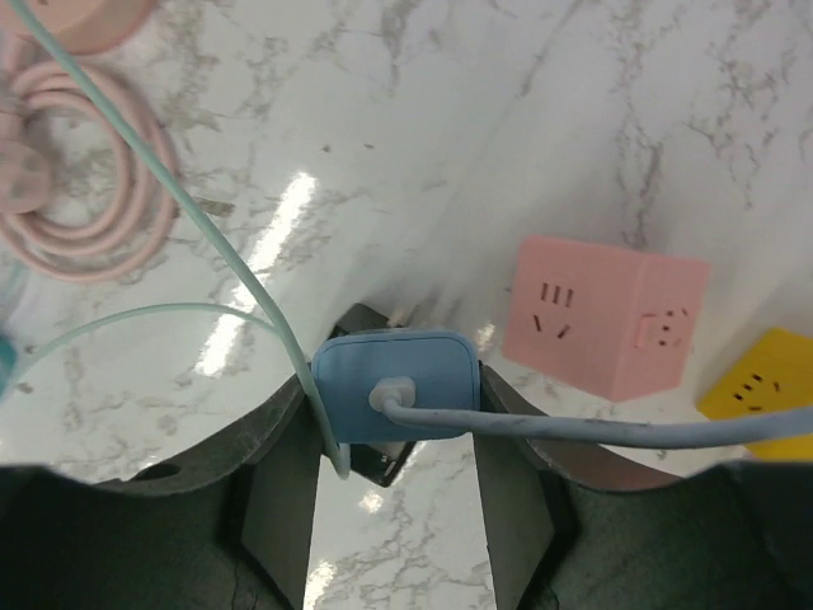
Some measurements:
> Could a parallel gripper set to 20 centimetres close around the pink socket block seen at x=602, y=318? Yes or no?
Yes
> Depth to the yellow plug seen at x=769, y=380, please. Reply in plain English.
About 23.5 centimetres from the camera.
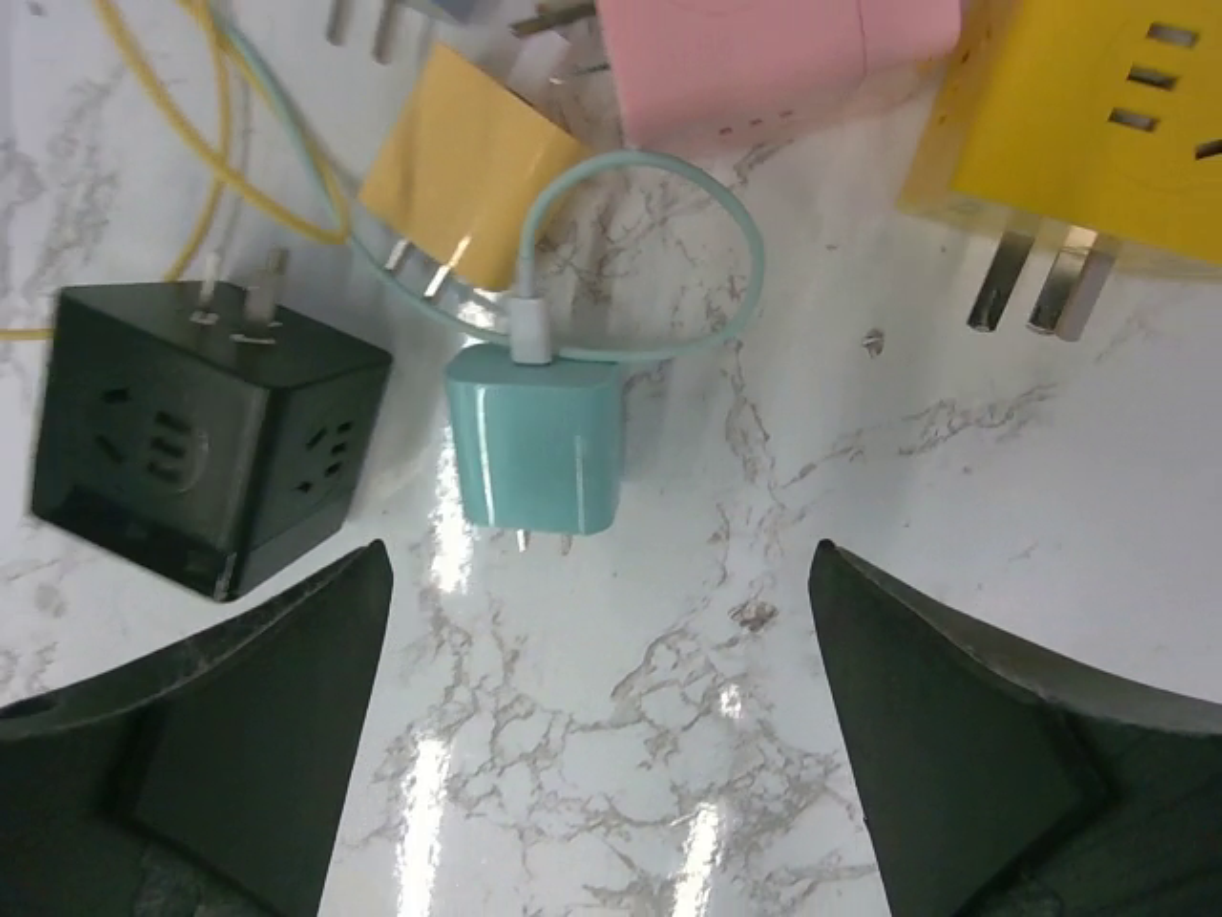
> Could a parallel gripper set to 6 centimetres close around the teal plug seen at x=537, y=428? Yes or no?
Yes
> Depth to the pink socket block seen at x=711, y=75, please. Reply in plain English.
About 13.0 centimetres from the camera.
